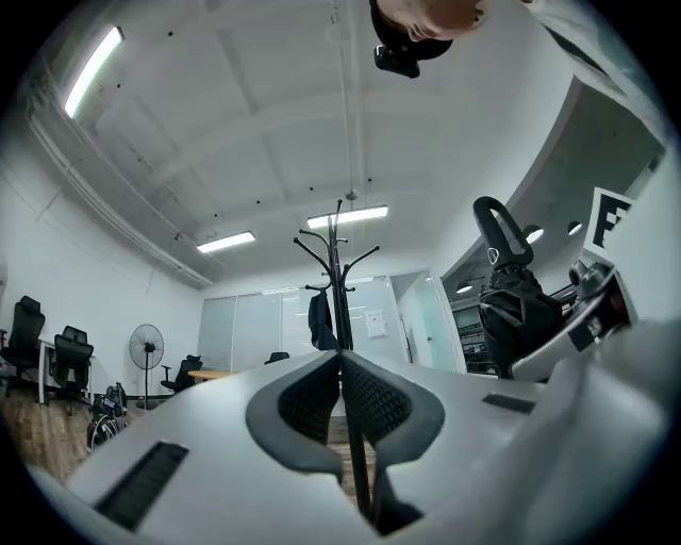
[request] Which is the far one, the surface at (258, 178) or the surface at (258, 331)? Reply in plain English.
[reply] Of the surface at (258, 178) and the surface at (258, 331), the more remote from the camera is the surface at (258, 331).
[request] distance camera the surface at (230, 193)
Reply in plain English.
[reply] From where the picture was taken, the surface at (230, 193) is about 2.58 meters away.
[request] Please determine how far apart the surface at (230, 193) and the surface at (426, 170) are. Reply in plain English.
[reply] The surface at (230, 193) and the surface at (426, 170) are 3.86 meters apart.
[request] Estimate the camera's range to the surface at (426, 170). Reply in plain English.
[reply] The surface at (426, 170) has a depth from the camera of 2.67 meters.
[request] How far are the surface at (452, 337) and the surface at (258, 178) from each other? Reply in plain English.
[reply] The surface at (452, 337) and the surface at (258, 178) are 4.74 meters apart.
